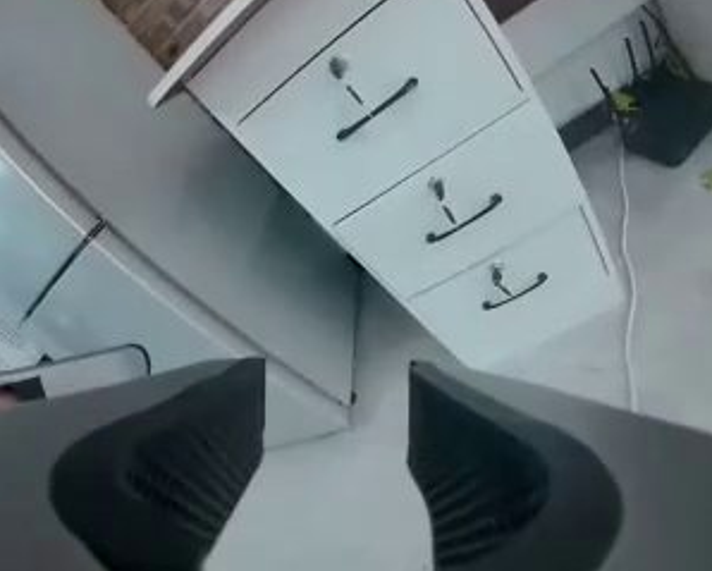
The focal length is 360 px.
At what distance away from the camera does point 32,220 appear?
44.2 cm

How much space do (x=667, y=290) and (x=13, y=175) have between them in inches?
42.39

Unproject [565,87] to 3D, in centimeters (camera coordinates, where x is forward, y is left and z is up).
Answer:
(74.6, -53.9, 46.7)

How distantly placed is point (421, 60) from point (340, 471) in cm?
77.5

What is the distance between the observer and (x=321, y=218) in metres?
0.48

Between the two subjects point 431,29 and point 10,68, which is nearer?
point 431,29

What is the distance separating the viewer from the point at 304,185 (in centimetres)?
44.9

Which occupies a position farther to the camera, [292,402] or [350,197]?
[292,402]

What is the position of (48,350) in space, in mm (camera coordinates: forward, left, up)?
(711, 706, -192)

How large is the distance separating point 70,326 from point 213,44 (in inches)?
25.08

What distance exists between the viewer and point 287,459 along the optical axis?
86.6cm

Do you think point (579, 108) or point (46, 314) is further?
point (579, 108)

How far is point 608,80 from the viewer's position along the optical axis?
726mm

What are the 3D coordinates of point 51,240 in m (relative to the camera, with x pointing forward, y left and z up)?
(0.466, 0.478, 0.045)

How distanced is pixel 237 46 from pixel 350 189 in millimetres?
222

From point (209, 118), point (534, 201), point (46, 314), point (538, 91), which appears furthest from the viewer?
point (209, 118)

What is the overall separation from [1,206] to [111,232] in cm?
19.9

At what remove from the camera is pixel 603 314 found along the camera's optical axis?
2.016 ft

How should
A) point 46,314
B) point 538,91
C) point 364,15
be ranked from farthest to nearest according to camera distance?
point 538,91 → point 46,314 → point 364,15

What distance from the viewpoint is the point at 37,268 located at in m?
0.52

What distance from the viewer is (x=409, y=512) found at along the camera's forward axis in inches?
24.73

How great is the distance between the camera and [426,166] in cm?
42.0

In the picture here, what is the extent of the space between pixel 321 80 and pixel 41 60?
57.1 centimetres
